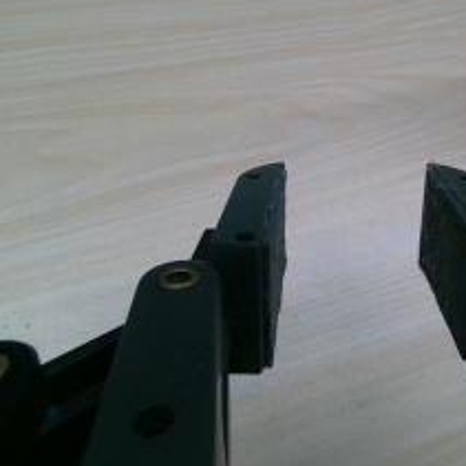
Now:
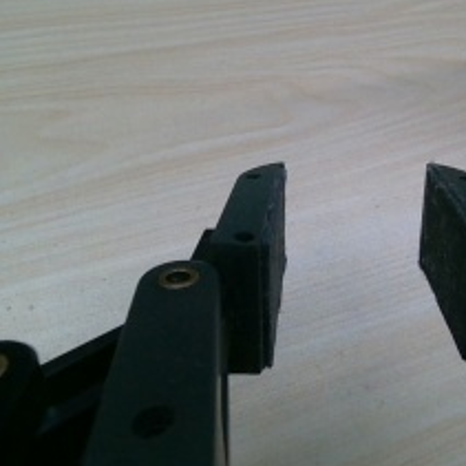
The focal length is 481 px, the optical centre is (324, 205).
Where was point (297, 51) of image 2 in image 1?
[292, 70]
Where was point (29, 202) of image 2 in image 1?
[28, 220]
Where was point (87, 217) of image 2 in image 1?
[84, 235]
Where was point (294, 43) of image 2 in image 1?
[290, 61]
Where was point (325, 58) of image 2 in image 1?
[320, 76]
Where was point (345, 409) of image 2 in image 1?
[338, 426]
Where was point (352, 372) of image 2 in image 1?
[345, 389]
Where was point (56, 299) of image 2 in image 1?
[53, 317]
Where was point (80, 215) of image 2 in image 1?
[78, 233]
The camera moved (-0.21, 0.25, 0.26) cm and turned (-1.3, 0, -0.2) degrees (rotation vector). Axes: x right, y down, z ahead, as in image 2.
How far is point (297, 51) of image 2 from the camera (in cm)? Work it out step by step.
Match in image 1: (292, 70)
Lens distortion: small
With the camera's turn undone = (292, 70) rotated by (1.3, 0, 0.2) degrees = (292, 58)
Shift in y = 58 - 51 = 7 px, too small to triangulate
Depth ~ 22.6 cm
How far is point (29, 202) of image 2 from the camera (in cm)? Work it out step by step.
Match in image 1: (28, 220)
Lens distortion: small
With the camera's turn undone = (28, 220) rotated by (1.3, 0, 0.2) degrees = (28, 208)
Shift in y = 208 - 202 = 6 px, too small to triangulate
Depth ~ 16.5 cm
